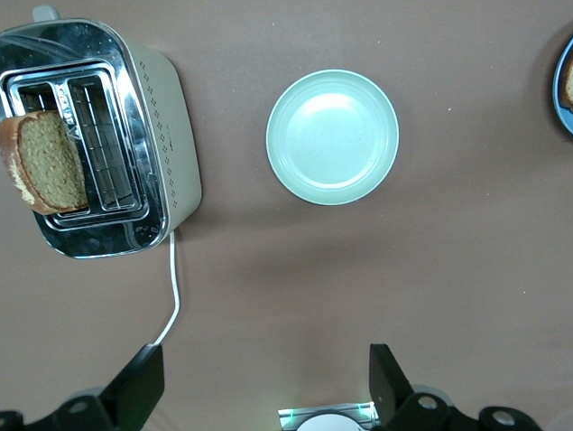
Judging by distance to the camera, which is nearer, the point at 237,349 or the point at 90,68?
the point at 90,68

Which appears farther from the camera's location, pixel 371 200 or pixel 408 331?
pixel 408 331

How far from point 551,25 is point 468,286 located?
419 millimetres

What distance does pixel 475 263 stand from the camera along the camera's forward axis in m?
0.597

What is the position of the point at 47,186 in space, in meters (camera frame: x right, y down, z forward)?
(-0.244, -0.029, 0.356)

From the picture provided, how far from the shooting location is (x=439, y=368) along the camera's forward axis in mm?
650

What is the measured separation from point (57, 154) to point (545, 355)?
2.765 ft

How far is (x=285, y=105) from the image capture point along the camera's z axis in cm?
51.8

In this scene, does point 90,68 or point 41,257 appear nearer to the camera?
point 90,68

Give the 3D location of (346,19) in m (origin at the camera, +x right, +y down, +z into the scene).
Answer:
(0.088, -0.284, 0.505)

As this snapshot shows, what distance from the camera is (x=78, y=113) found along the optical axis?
1.212 ft

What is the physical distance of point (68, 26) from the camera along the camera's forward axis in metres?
0.343

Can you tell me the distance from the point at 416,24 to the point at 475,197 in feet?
0.927

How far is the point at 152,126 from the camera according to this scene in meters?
0.378

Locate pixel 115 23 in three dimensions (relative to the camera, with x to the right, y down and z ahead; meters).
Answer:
(-0.249, -0.278, 0.509)

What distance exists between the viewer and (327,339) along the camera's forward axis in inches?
25.02

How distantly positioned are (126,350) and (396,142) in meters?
0.597

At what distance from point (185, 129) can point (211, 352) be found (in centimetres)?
40.4

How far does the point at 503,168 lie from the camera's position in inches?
21.87

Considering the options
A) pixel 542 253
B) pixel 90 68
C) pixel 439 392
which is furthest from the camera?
pixel 439 392

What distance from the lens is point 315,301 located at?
61.7 centimetres

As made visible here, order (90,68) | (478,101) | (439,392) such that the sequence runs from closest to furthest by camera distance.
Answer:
(90,68) < (478,101) < (439,392)

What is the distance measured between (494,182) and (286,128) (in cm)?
34.7
